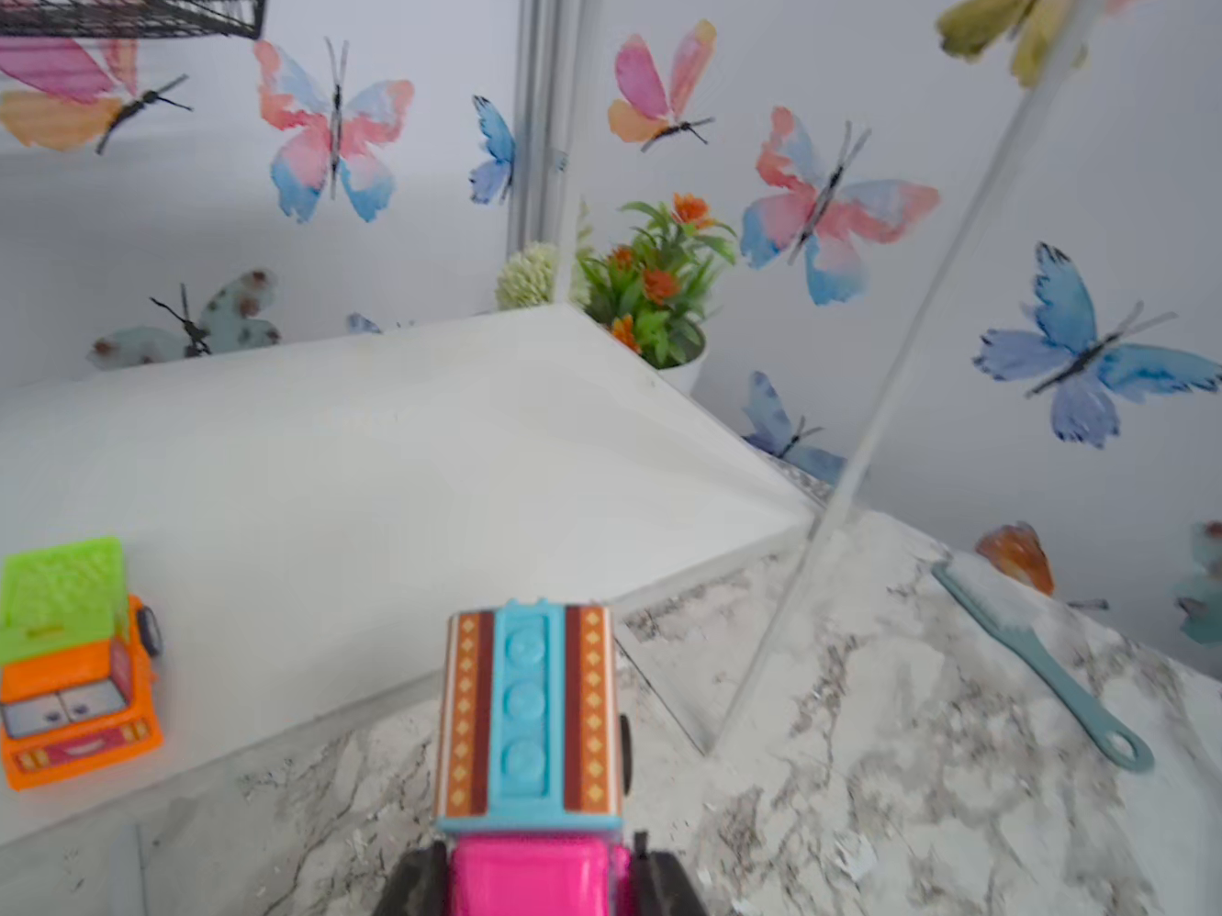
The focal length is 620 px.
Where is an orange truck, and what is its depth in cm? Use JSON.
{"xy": [74, 641], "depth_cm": 13.4}
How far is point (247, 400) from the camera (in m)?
0.26
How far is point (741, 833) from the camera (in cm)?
31.6
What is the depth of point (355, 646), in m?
0.17
